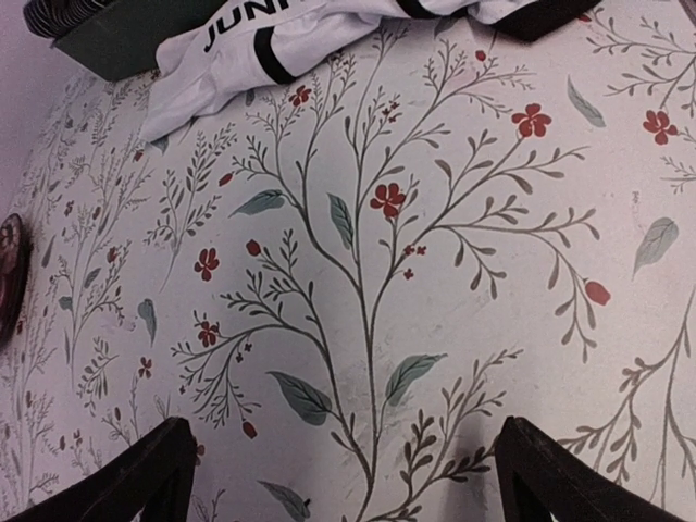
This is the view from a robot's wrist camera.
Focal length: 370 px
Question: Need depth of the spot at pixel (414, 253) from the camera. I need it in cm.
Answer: 14.2 cm

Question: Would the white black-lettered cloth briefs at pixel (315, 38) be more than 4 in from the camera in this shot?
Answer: yes

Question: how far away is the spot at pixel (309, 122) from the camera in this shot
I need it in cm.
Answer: 18.4 cm

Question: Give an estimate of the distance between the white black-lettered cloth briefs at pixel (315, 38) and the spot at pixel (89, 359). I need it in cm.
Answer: 23.9 cm

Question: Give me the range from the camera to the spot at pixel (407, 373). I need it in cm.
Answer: 12.9 cm

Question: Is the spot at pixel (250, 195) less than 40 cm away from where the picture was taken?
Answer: yes

